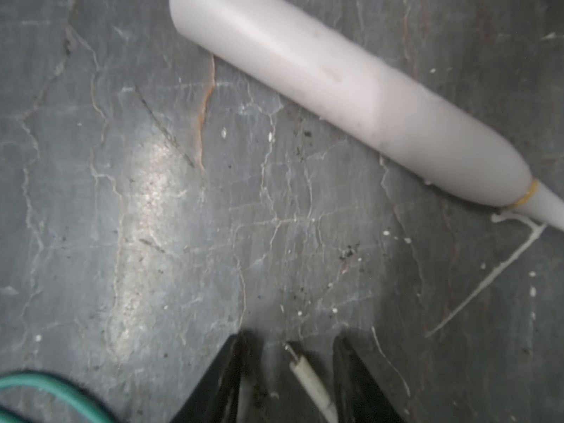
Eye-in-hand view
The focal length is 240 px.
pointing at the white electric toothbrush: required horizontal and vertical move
left 10 mm, then up 101 mm

